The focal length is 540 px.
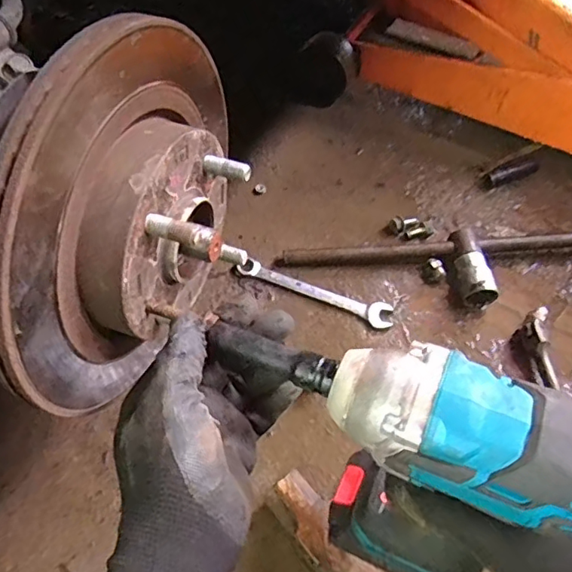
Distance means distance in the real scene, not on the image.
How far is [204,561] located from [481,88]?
2.342 feet

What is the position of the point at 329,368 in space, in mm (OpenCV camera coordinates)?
(23, 43, 287)

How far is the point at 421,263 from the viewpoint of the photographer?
700mm

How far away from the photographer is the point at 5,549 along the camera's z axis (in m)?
0.534

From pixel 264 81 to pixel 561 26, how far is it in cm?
43.7

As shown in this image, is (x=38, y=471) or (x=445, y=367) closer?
(x=445, y=367)

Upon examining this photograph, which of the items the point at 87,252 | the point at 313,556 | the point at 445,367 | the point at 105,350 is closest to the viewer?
the point at 445,367

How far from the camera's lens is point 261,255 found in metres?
0.703

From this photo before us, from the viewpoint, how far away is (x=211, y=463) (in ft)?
0.840

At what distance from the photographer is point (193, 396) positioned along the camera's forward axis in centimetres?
27.2

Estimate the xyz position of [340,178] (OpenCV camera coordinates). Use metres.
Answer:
(0.078, -0.155, 0.770)

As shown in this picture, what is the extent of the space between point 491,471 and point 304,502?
0.315m

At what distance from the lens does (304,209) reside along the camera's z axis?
0.747 metres

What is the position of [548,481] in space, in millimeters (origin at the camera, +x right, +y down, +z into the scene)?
(109, 81, 230)

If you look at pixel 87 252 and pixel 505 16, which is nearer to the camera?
pixel 87 252

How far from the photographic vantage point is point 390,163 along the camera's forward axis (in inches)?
31.05

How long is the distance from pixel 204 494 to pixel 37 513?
1.287ft

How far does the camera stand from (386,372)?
26.6 centimetres

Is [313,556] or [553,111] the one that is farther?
[553,111]

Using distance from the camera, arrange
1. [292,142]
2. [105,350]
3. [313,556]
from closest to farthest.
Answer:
[105,350] < [313,556] < [292,142]

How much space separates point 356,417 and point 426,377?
40mm

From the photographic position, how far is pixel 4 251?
0.767ft

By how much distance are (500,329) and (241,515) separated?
1.562ft
